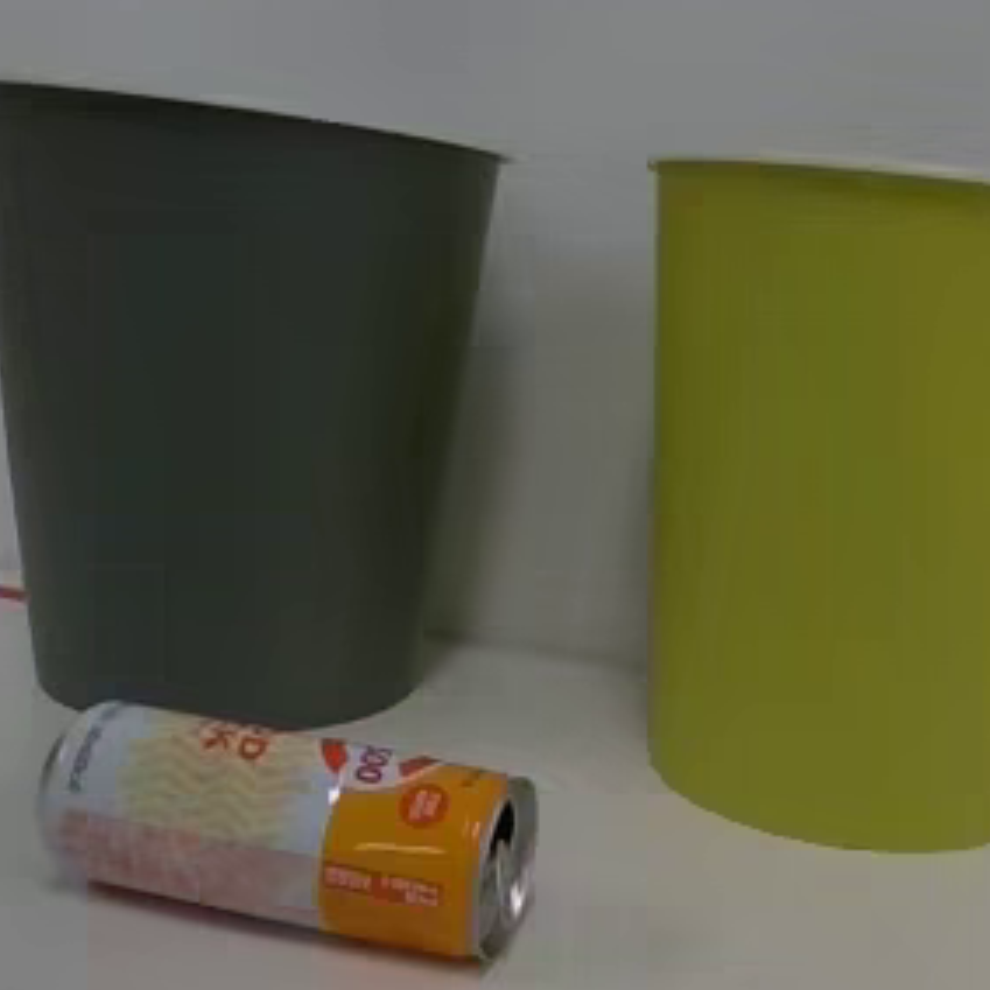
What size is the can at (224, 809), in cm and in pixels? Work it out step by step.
Physical size ~ 14.0 cm
Opposite edges: (43, 770), (528, 876)
Size in the image = sqrt((528 - 43)**2 + (876 - 770)**2) = 496 px
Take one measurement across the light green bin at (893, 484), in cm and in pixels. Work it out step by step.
Physical size ~ 23.0 cm
Opposite edges: (880, 848), (930, 171)
Size in the image = sqrt((930 - 880)**2 + (848 - 171)**2) = 679 px
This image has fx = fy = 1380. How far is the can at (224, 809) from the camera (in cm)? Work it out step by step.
Depth = focal length * physical size / size in the image = 1380 * 14.0 / 496 = 39.0 cm
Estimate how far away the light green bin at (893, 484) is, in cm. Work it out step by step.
Depth = focal length * physical size / size in the image = 1380 * 23.0 / 679 = 46.7 cm
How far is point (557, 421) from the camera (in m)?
0.651
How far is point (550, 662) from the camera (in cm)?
67.5
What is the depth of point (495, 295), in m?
0.637
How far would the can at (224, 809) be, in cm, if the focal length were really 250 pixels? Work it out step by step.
Depth = focal length * physical size / size in the image = 250 * 14.0 / 496 = 7.1 cm
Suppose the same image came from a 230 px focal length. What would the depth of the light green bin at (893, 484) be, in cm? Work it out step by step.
Depth = focal length * physical size / size in the image = 230 * 23.0 / 679 = 7.8 cm
